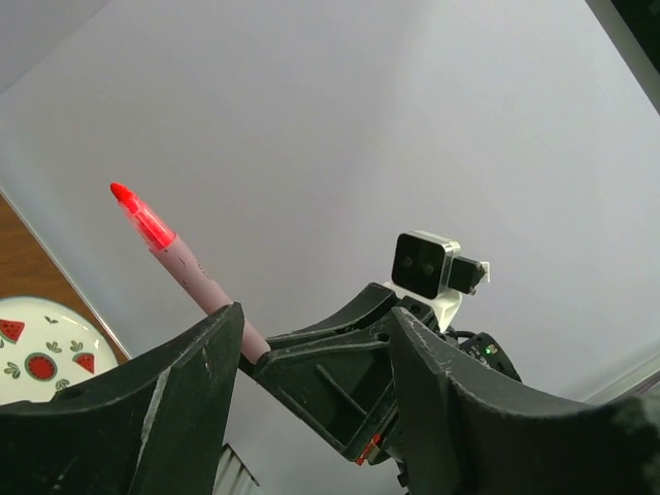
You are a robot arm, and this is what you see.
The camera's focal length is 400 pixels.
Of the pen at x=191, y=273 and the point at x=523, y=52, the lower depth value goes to the pen at x=191, y=273.
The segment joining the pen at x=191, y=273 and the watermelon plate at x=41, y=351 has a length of 51 cm.
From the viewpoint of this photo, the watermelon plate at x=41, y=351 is 52 cm away.
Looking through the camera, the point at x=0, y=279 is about 54 cm away.
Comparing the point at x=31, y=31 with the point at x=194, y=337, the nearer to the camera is the point at x=194, y=337.
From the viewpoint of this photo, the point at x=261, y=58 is 66 cm away.
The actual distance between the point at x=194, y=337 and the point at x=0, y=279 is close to 60 cm.
